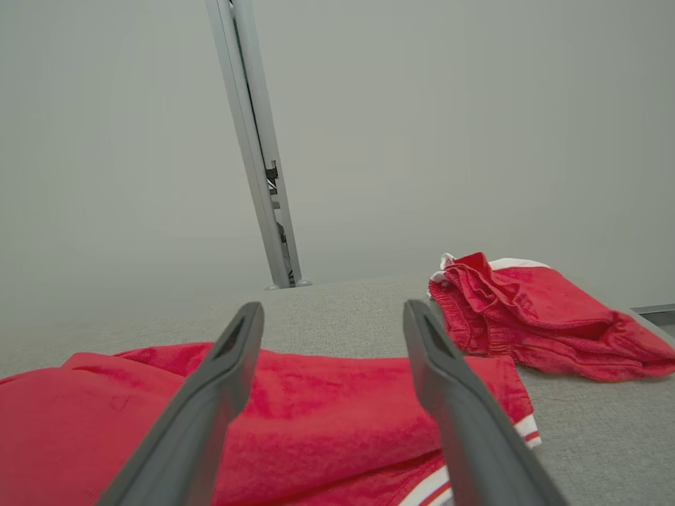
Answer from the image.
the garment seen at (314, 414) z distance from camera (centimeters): 22.6
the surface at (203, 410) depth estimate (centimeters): 6.9
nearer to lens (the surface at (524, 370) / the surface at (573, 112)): surface at (524, 370)
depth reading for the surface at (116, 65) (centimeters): 58.5
